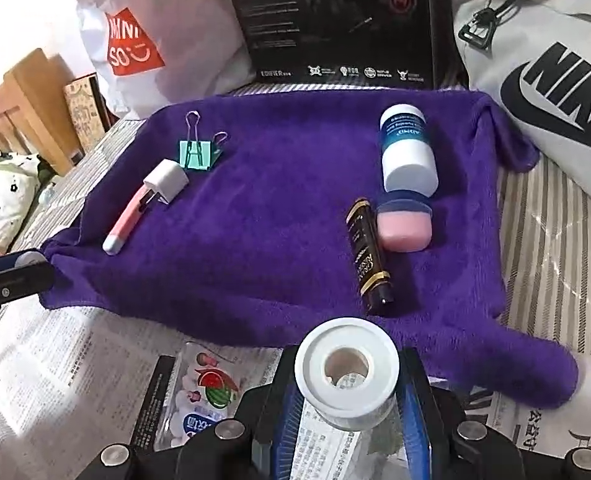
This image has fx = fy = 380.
Relative to the camera, the point at (x=299, y=31) sits at a depth of 0.357 m.
From the lens, the point at (x=539, y=183) is about 0.239 m away.
Going straight from the point at (x=221, y=186) to the point at (x=215, y=227) covers 0.047 m.
The range from the camera to the point at (x=557, y=235) is 0.209 m.
In this image, the depth of the point at (x=215, y=227) is roughly 0.290 m.
The camera sees the point at (x=170, y=244) at a depth of 0.294 m.
The point at (x=483, y=41) lies at roughly 0.250 m from the camera.
